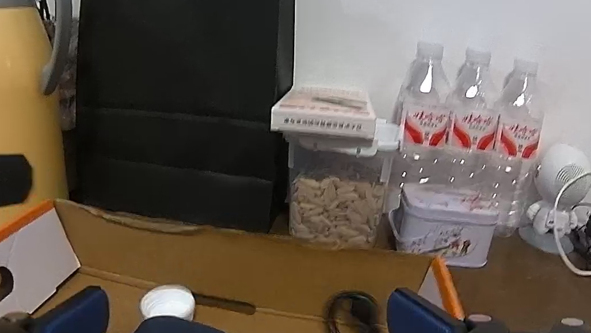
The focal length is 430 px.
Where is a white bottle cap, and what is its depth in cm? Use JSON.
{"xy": [168, 302], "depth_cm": 31.3}
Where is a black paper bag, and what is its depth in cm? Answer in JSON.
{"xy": [186, 97], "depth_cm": 45.9}
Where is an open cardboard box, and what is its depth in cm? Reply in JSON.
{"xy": [249, 264], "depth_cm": 32.8}
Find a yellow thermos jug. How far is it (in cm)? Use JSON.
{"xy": [2, 108], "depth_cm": 36.5}
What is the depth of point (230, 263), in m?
0.33
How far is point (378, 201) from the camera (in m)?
0.42
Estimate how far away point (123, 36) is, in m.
0.46
